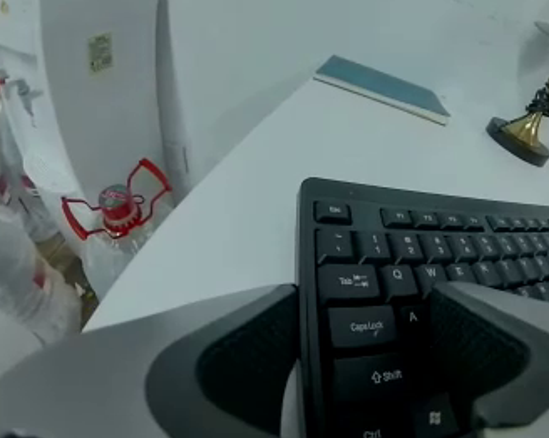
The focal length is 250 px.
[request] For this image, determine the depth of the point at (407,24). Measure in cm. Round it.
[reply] 31 cm
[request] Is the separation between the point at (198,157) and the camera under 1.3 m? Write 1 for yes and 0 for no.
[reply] 1
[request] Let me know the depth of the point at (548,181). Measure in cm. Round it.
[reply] 23 cm
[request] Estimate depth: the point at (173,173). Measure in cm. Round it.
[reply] 85 cm
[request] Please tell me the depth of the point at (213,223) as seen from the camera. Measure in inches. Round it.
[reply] 6 in
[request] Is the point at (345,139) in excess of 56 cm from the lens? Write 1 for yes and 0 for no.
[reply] 0
